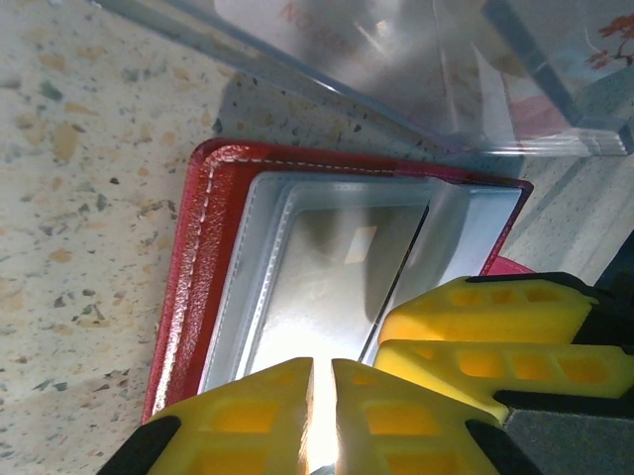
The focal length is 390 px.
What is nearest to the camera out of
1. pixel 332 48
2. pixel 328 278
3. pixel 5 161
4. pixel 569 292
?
pixel 5 161

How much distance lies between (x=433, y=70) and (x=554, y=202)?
169 millimetres

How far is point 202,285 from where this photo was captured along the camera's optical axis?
0.078 metres

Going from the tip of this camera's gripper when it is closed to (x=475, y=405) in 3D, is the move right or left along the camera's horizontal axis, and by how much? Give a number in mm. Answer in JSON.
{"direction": "right", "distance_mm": 35}

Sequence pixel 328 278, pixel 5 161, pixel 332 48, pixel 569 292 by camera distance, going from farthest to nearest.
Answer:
1. pixel 569 292
2. pixel 328 278
3. pixel 332 48
4. pixel 5 161

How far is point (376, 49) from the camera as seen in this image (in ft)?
0.279

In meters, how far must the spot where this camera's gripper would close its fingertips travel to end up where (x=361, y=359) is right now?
0.049

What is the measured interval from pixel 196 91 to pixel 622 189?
39.7 centimetres

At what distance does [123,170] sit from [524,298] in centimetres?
12.3

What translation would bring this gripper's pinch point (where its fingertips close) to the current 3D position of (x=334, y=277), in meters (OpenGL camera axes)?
(0.003, 0.024, -0.009)

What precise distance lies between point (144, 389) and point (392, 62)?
0.321ft

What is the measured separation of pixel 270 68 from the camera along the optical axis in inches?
2.82

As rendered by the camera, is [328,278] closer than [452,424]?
No

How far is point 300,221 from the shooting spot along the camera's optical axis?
0.271ft

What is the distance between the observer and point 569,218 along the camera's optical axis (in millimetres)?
267

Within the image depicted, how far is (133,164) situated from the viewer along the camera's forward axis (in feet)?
0.212

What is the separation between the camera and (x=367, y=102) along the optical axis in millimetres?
91

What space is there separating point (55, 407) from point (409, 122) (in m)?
0.107

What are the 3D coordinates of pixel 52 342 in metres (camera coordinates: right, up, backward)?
(-0.050, -0.020, -0.071)

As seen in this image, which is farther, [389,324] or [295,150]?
[389,324]

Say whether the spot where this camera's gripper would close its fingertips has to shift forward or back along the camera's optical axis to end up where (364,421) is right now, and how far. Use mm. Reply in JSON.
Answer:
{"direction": "back", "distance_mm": 30}

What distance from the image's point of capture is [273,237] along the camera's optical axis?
81mm

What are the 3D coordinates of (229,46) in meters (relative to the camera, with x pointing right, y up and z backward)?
(-0.015, 0.032, -0.065)

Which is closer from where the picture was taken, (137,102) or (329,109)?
(137,102)

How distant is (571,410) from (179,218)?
0.091 m

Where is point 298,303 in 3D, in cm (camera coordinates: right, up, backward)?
(-0.5, -1.7, -9.7)

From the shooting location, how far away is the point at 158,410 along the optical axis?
0.295 feet
